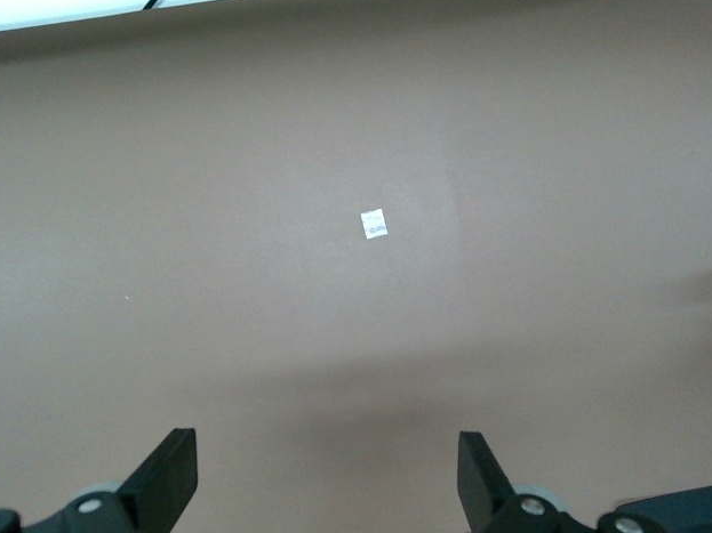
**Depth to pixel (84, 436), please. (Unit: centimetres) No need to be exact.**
50

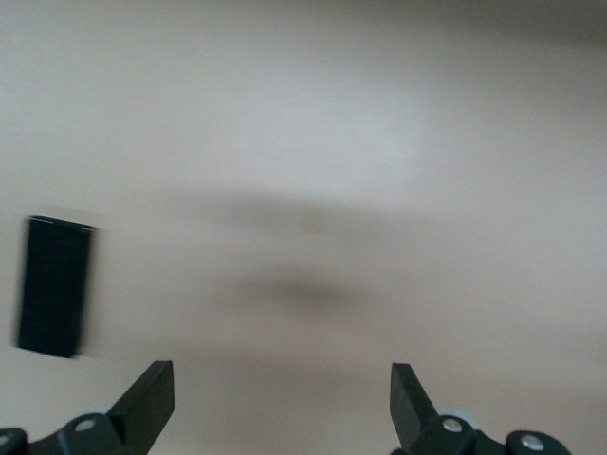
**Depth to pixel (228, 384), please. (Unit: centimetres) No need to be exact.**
43

